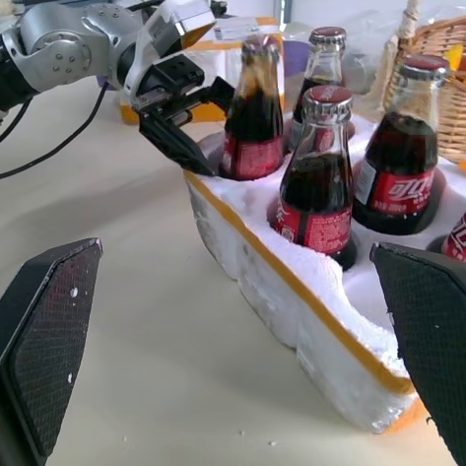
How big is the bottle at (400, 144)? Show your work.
Actual span ≈ 11.6 cm
Edges: (391, 234), (409, 57)
Apparent span = √((409 − 391)² + (234 − 57)²) = 178 px
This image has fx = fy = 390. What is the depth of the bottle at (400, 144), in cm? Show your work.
Distance from the camera = focal length × actual span / apparent span = 390 × 11.6 / 178 = 25.4 cm
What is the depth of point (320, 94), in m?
0.217
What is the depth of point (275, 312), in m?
0.284
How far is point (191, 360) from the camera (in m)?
0.304
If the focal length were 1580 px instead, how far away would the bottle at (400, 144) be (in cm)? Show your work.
Distance from the camera = focal length × actual span / apparent span = 1580 × 11.6 / 178 = 103.0 cm
